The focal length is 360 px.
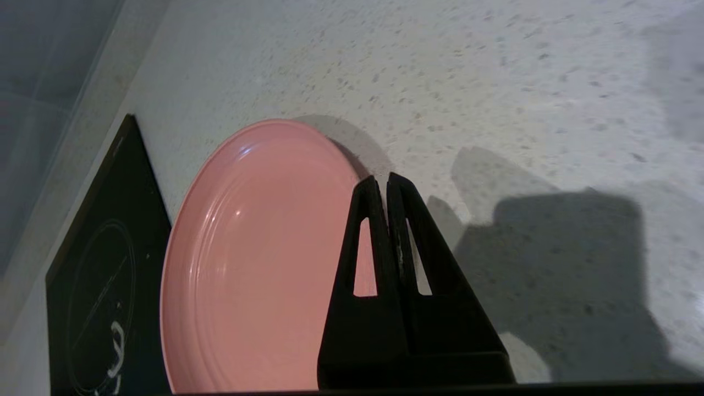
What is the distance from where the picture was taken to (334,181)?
20.6cm

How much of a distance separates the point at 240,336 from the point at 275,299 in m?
0.040

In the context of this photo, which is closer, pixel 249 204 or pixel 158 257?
pixel 249 204

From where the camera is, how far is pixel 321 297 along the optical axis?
0.199 metres

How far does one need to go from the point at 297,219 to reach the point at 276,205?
0.079 ft

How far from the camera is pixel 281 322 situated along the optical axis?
0.710 ft

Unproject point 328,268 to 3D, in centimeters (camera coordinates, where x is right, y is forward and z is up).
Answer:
(-1.3, 19.8, -3.6)

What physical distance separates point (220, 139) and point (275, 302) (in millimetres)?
177

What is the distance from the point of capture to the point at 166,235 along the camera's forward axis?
0.355m

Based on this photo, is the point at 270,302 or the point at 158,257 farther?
the point at 158,257

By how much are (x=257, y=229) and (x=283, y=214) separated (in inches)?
1.08

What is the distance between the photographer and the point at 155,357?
1.076 feet

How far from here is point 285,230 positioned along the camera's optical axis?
228 millimetres

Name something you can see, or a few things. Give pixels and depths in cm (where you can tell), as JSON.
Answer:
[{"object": "speckled white tabletop", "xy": [494, 82]}, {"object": "black cooktop", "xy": [104, 286]}, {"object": "plate", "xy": [247, 264], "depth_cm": 24.7}]

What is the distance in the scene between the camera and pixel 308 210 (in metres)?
0.217

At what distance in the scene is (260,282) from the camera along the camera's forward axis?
0.236 meters

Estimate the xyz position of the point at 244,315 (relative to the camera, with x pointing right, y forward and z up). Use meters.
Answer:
(-0.072, 0.239, -0.075)
